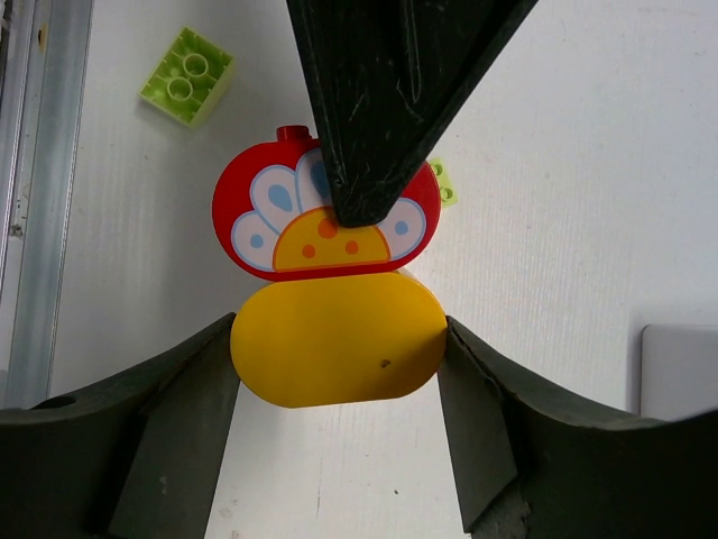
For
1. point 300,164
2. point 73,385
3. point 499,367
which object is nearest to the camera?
point 499,367

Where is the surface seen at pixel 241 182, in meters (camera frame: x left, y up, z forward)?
(0.032, 0.026, 0.121)

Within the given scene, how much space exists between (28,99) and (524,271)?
32.8 centimetres

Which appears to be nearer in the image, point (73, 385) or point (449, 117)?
point (449, 117)

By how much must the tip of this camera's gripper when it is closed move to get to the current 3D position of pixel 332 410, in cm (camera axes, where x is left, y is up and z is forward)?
(1.1, -6.8, 12.9)

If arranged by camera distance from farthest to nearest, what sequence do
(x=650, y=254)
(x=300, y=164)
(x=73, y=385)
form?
(x=650, y=254)
(x=73, y=385)
(x=300, y=164)

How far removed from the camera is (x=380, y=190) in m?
0.114

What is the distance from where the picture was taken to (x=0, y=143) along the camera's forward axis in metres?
0.237

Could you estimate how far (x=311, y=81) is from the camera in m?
0.102

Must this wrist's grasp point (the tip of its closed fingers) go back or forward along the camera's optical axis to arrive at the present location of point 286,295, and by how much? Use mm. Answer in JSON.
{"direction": "back", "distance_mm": 25}

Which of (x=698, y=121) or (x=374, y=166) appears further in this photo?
(x=698, y=121)

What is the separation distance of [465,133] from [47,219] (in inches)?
10.42

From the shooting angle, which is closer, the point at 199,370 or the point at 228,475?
the point at 199,370

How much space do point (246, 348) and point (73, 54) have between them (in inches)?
9.22

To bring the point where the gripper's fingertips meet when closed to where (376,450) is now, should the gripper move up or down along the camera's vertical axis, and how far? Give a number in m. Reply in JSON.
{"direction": "down", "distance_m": 0.097}

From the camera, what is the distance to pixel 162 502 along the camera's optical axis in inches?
3.37

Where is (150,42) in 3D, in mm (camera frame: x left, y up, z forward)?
(123, 137, 255)

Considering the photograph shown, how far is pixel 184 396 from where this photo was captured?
0.096 m

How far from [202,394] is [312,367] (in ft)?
0.108

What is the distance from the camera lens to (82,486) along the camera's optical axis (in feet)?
0.201

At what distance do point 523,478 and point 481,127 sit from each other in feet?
0.917

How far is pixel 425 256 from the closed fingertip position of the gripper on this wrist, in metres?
0.158

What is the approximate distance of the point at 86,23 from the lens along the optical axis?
0.818ft

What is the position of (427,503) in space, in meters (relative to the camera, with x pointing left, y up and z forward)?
(-0.046, -0.153, 0.293)

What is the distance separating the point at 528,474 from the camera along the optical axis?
2.73 inches

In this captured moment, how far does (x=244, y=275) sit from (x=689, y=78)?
38.6 cm

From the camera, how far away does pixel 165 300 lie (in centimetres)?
25.5
